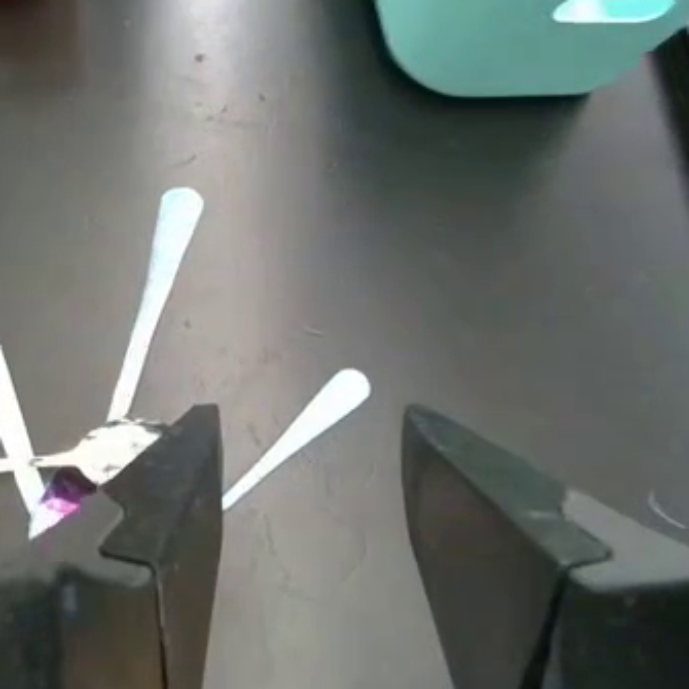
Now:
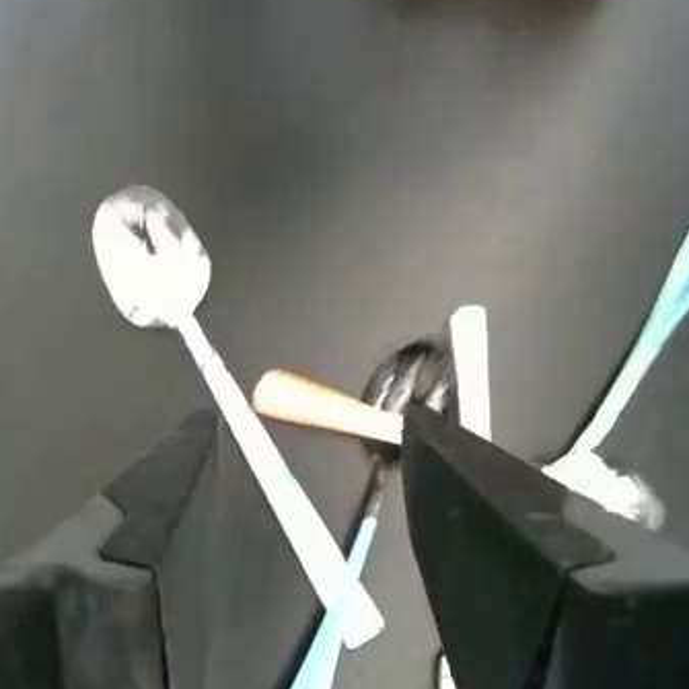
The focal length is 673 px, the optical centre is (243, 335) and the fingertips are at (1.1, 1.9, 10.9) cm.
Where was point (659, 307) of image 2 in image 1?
[151, 281]
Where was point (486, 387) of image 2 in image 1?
[15, 402]
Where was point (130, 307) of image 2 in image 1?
out of view
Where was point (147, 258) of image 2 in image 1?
out of view
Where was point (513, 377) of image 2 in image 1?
[38, 384]
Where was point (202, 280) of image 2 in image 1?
out of view
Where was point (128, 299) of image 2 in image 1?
out of view
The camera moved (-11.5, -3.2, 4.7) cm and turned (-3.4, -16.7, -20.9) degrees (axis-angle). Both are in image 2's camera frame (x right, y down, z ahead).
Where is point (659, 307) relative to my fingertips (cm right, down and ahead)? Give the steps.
Match in image 1: (151, 281)
Lens distortion: small
With the camera's turn undone = (151, 281) rotated by (3.4, 16.7, 20.9) degrees = (378, 247)
Disparity in x = 378 - 659 = -281 px
Pixels from centre = 378 - 243 = 135 px
Depth = (focal length * move right - pixels from centre * move ahead) / disparity = (673 * (-11.5) - 135 * 4.7) / (-281) = (-7739.5 - 634.5) / (-281) = -8374 / (-281) = 29.8 cm
Right of the camera: about 18.6 cm
Down from the camera: about -1.2 cm
From the fingertips = (right, down, depth) - fingertips = (18.6, -1.2, 29.8) - (1.1, 1.9, 10.9) = (17.5, -3.1, 18.9) cm
If I closed now, would that point be between the fingertips? no
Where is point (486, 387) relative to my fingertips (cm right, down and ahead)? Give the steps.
Match in image 1: (15, 402)
Lens distortion: small
With the camera's turn undone = (15, 402) rotated by (3.4, 16.7, 20.9) degrees = (214, 313)
Disparity in x = 214 - 486 = -272 px
Pixels from centre = 214 - 243 = -29 px
Depth = (focal length * move right - pixels from centre * move ahead) / disparity = (673 * (-11.5) - (-29) * 4.7) / (-272) = (-7739.5 - (-136.3)) / (-272) = -7603.2 / (-272) = 28.0 cm
Right of the camera = (x - centre x) * depth / focal length = (486 - 243) * 28.0 / 673 = 10.1 cm
Down from the camera = (y - centre y) * depth / focal length = (387 - 335) * 28.0 / 673 = 2.2 cm
From the fingertips = (right, down, depth) - fingertips = (10.1, 2.2, 28.0) - (1.1, 1.9, 10.9) = (9.0, 0.3, 17.1) cm
If I closed now, would that point be between the fingertips? no
